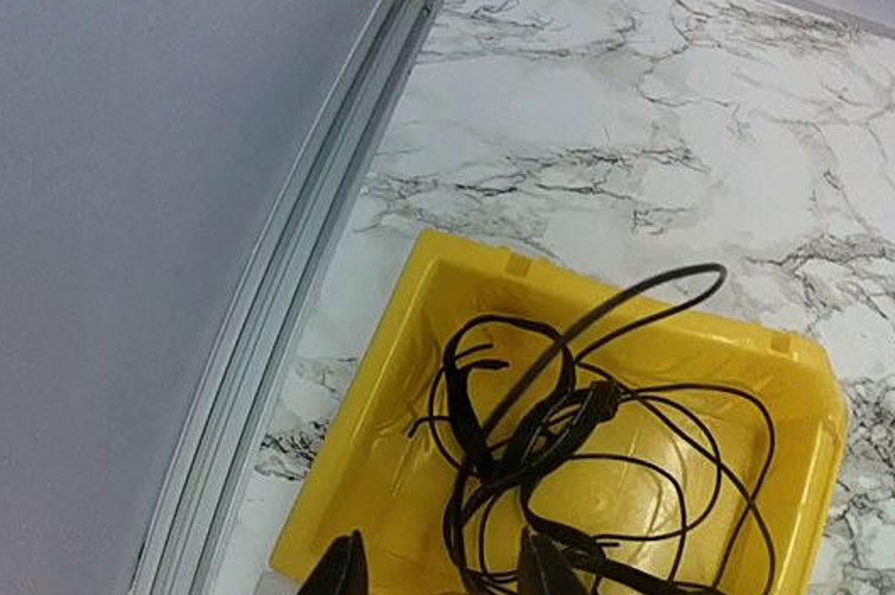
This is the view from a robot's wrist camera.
Q: Along the approach axis only, how far from the fingertips to the yellow bin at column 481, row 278?
(1) 4 inches
(2) 9 inches
(3) 6 inches
(4) 3 inches
A: (1) 4 inches
Q: gripper to the yellow bin: go left or go right?
(1) right
(2) left
A: (1) right
